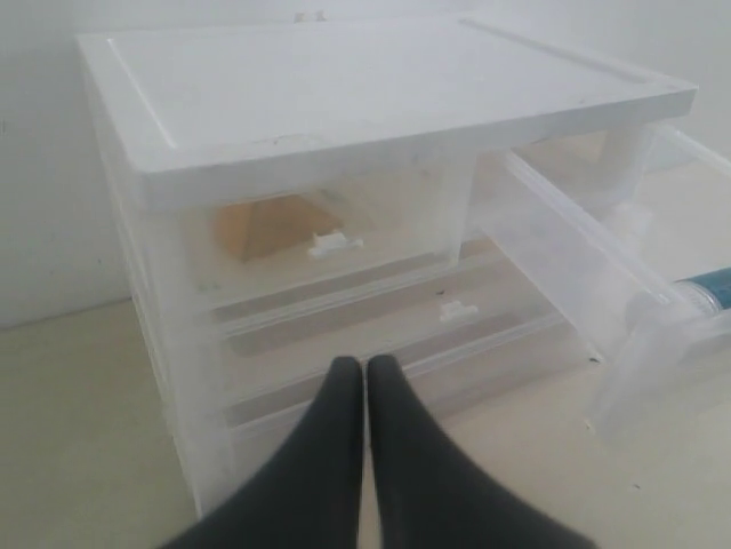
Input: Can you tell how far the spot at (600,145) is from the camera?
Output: 14.3 inches
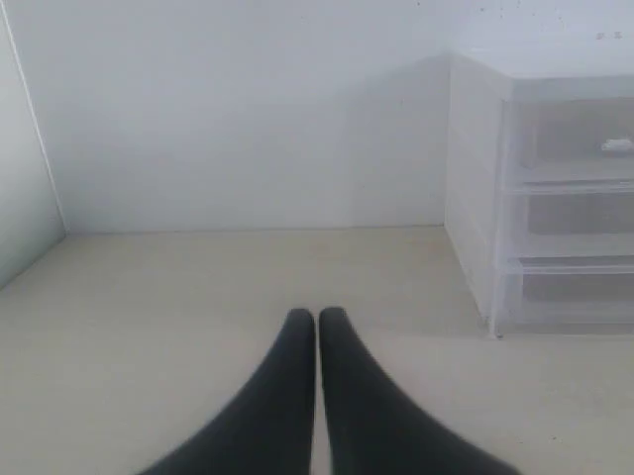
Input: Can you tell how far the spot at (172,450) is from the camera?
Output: 14.1 inches
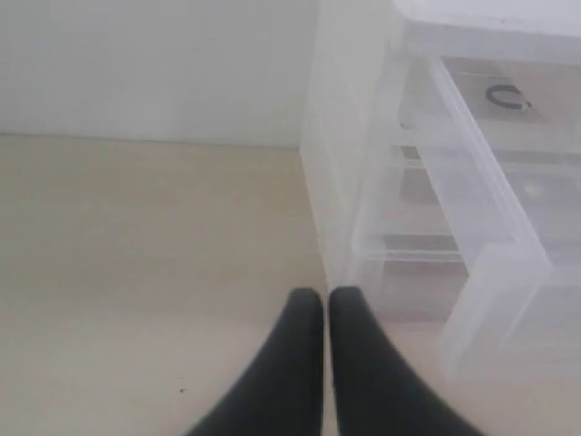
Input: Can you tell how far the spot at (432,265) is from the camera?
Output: 17.2 inches
